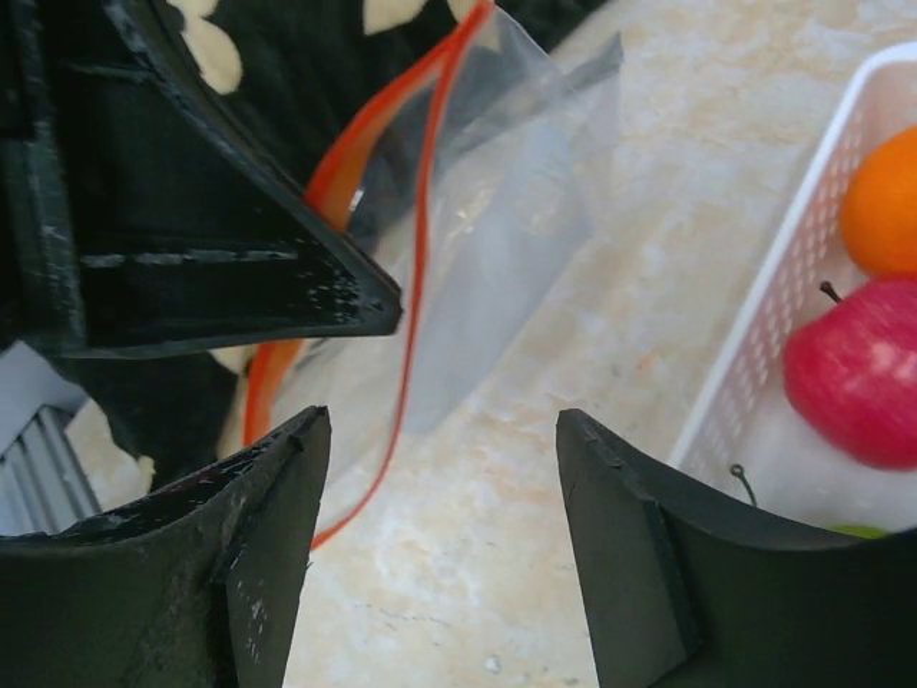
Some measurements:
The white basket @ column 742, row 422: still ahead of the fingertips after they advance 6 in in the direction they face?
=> nope
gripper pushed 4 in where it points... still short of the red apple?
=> nope
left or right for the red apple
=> right
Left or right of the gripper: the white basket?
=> right
